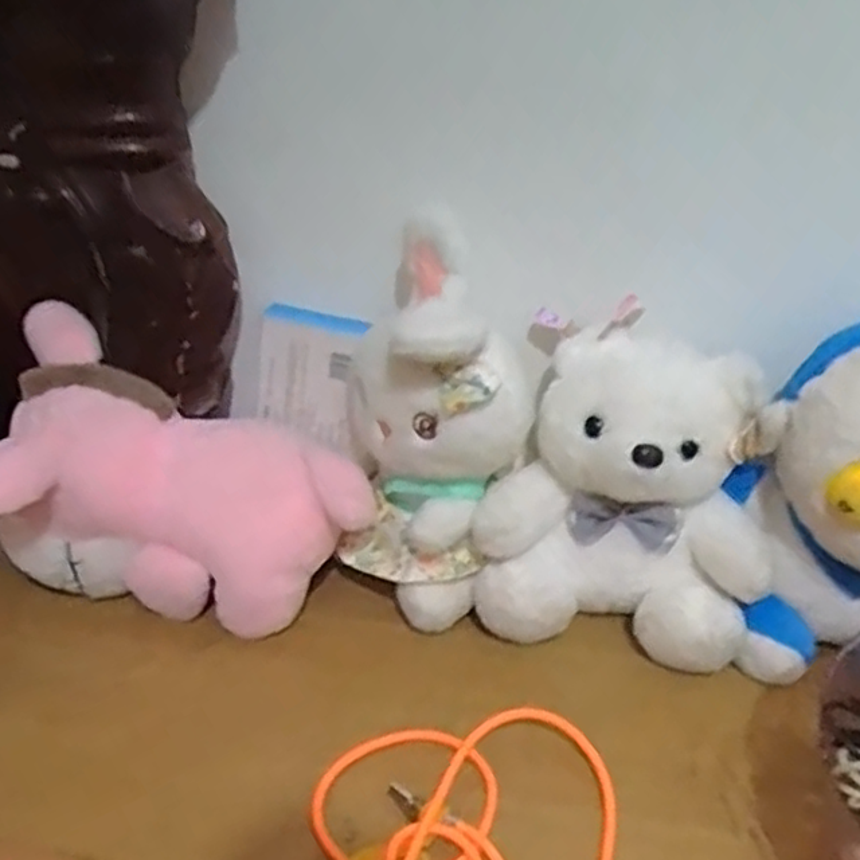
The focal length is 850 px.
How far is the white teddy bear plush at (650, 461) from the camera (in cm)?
54.9
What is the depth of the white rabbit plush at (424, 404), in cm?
55.3
